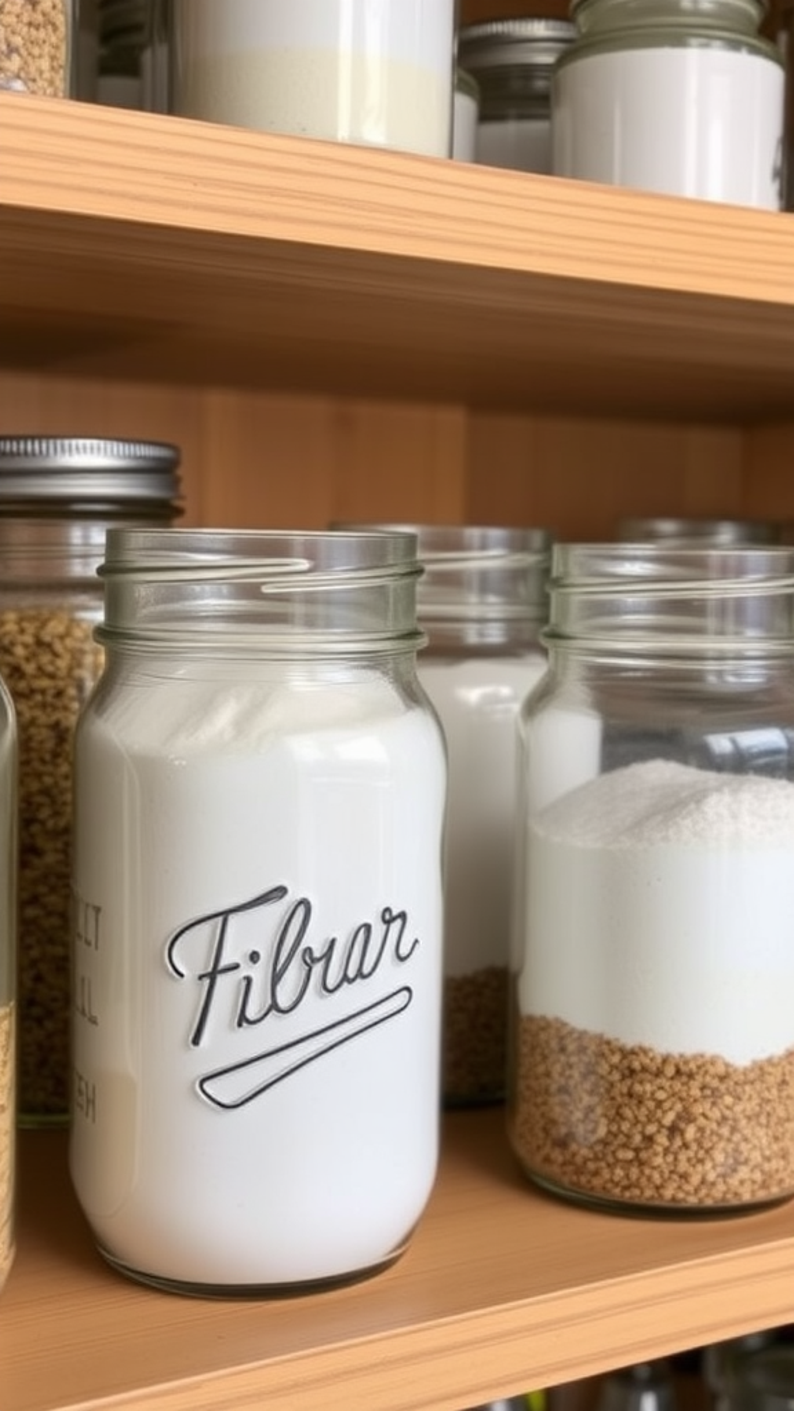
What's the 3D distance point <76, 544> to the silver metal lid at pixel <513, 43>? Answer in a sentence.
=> I get 34.7 cm.
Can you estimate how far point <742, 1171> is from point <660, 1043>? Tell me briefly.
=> Estimated: 6.8 cm.
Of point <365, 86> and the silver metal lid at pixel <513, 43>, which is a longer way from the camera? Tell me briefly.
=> Farther: the silver metal lid at pixel <513, 43>
